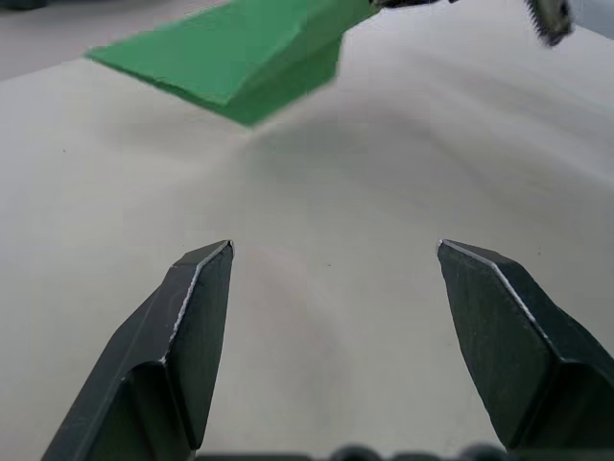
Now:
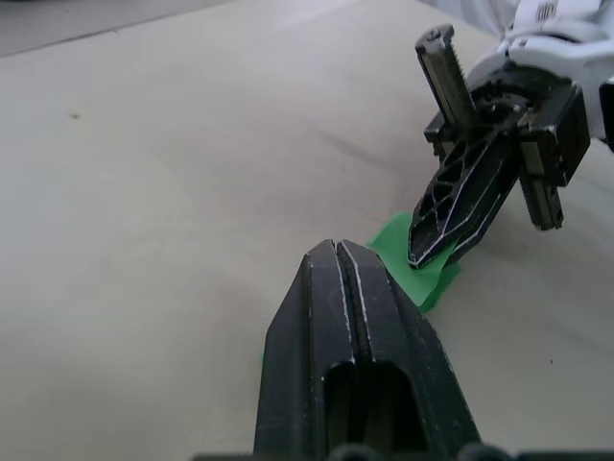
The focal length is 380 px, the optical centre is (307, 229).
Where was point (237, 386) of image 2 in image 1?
[311, 243]
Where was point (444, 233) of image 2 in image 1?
moved
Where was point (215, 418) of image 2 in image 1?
[297, 257]
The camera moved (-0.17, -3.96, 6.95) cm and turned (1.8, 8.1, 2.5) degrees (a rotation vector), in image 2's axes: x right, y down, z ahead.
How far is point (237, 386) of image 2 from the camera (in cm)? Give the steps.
Match in image 1: (311, 243)
Lens distortion: small
With the camera's turn undone = (311, 243) rotated by (-1.8, -8.1, -2.5) degrees = (258, 256)
Parallax in y = 256 − 386 = -130 px
Pixels from centre = 256 − 229 = 27 px
Depth = (focal length × move down − pixels from centre × move ahead) ÷ parallax = (380 × (-3.96) − 27 × 6.95) ÷ (-130) = (-1504.8 − 187.65) ÷ (-130) = -1692.45 ÷ (-130) = 13.0 cm
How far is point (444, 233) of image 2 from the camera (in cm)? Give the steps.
Match in image 1: it moved, so can't triangulate
Estimated depth ≈ 15.8 cm
